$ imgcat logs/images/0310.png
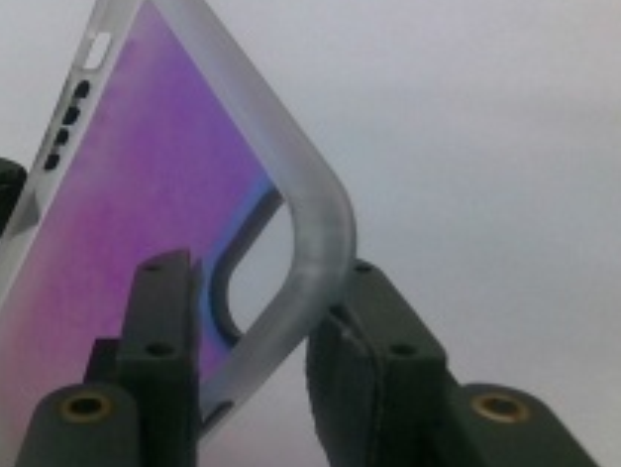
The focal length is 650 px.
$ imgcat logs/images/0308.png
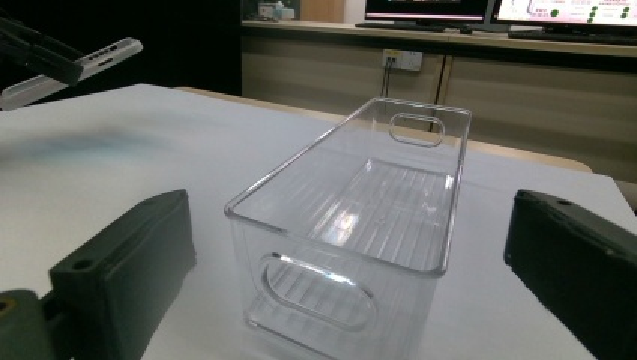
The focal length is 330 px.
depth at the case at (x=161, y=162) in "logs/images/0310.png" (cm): 12.0
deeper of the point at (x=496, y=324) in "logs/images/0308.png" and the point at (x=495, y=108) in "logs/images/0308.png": point at (x=495, y=108) in "logs/images/0308.png"
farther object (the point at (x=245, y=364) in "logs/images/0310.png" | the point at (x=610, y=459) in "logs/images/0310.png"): point at (x=610, y=459) in "logs/images/0310.png"
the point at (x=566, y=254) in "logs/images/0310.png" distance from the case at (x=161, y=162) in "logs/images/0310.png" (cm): 14.9
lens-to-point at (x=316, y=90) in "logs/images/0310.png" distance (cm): 28.6
